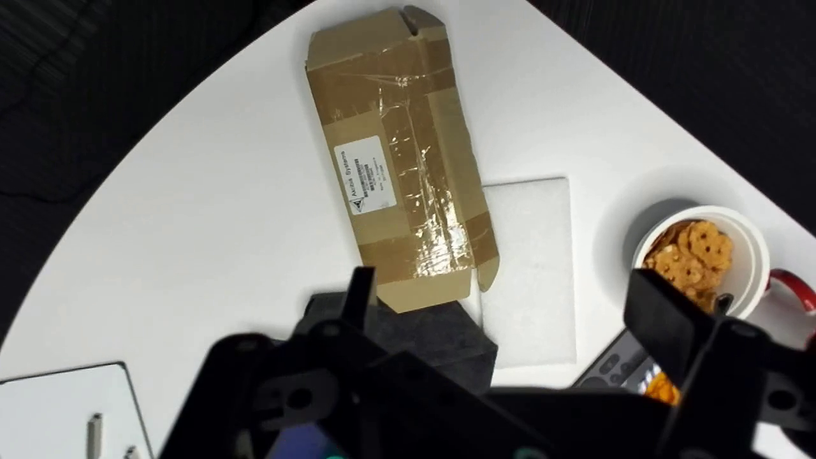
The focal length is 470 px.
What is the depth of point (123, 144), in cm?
126.0
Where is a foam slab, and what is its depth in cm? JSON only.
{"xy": [528, 301], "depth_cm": 57.2}
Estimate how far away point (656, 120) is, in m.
0.545
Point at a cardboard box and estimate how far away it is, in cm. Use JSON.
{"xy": [378, 62], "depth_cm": 47.0}
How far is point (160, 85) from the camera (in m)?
1.230
